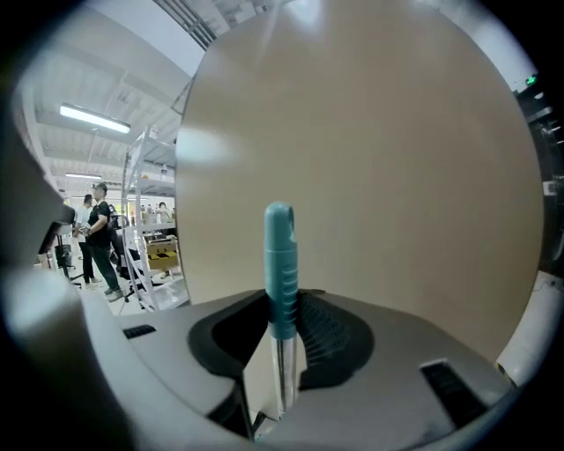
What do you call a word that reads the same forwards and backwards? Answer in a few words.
A palindrome
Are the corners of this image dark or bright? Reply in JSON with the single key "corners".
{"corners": "dark"}
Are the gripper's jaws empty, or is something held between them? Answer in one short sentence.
Something is held between the jaws.
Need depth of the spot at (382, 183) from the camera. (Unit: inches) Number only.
5.0
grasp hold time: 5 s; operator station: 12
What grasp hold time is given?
5 s
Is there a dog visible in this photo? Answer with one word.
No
